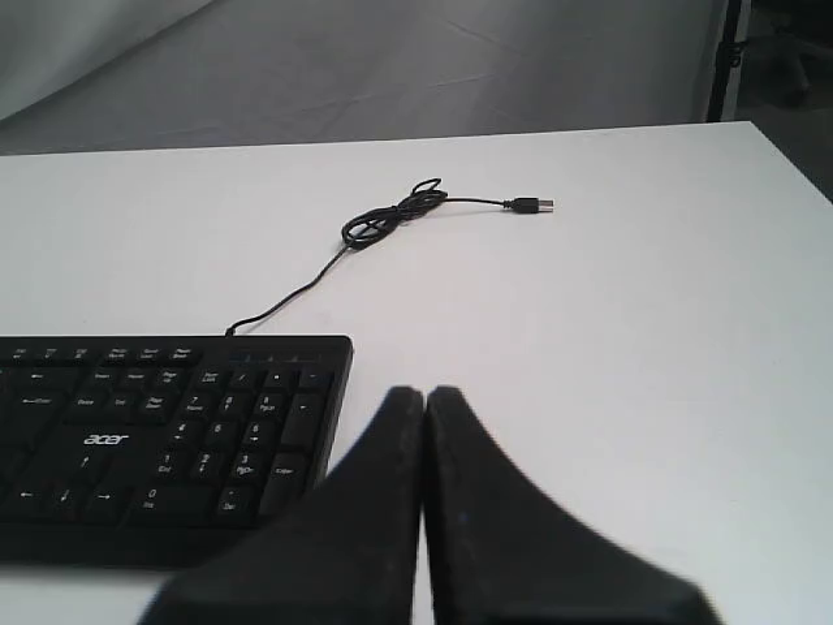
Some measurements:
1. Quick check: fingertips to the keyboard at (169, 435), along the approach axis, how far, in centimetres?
17.0 cm
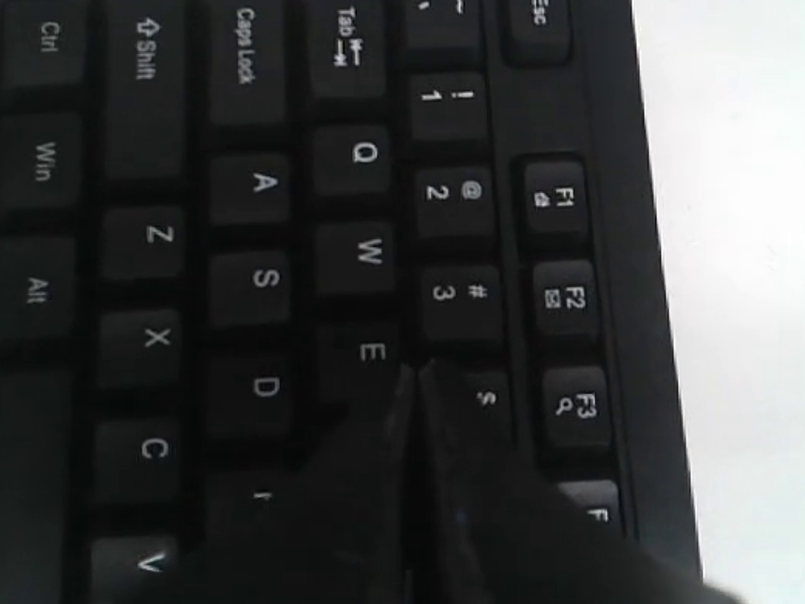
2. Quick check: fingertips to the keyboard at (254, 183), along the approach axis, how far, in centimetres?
3.7 cm
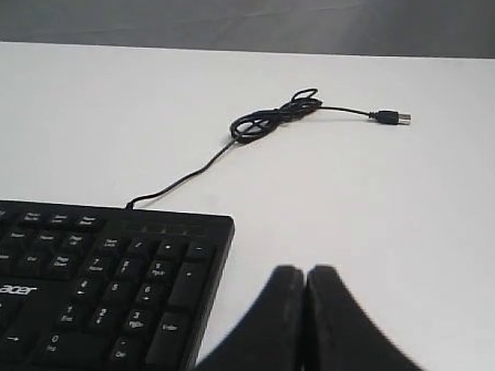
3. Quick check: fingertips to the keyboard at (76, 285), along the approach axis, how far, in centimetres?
17.5 cm
